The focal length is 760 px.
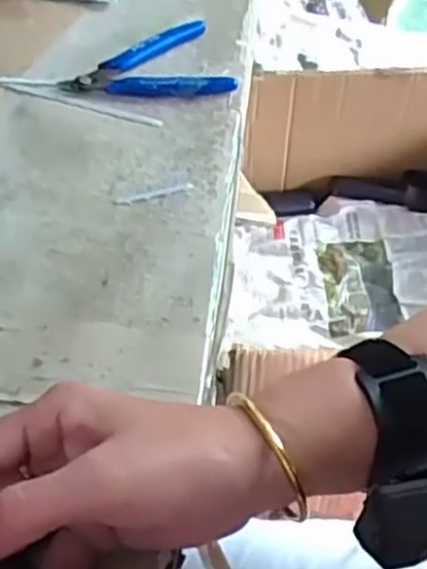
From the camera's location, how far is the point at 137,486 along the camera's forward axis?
0.283 meters

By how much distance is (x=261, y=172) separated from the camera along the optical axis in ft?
3.441

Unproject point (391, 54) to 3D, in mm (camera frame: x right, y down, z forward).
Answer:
(291, -374, 1266)

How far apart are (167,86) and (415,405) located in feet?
1.040

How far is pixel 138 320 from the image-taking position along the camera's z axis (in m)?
0.427

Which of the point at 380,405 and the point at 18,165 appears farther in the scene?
the point at 18,165

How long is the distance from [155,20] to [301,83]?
327 millimetres

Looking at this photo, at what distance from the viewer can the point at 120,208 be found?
487 millimetres

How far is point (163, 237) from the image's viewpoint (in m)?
0.465

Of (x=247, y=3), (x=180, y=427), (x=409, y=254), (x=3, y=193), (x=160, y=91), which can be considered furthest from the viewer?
(x=409, y=254)

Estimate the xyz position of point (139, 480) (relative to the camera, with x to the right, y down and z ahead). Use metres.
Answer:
(-0.028, 0.074, 0.284)

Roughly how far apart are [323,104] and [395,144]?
0.125 m

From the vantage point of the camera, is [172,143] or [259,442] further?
[172,143]

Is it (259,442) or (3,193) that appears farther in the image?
(3,193)

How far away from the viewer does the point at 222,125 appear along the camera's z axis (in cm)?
53.9

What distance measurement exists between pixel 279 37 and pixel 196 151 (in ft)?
2.562

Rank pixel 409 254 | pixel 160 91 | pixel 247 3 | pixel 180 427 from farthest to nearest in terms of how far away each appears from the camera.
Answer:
1. pixel 409 254
2. pixel 247 3
3. pixel 160 91
4. pixel 180 427

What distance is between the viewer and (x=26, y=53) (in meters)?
0.591

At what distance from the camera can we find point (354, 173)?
1.038 meters

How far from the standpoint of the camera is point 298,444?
31.3 centimetres

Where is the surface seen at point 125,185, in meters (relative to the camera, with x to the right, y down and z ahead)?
(-0.057, -0.064, 0.501)

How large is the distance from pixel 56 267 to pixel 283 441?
20.1 centimetres

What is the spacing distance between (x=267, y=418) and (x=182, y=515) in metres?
0.054
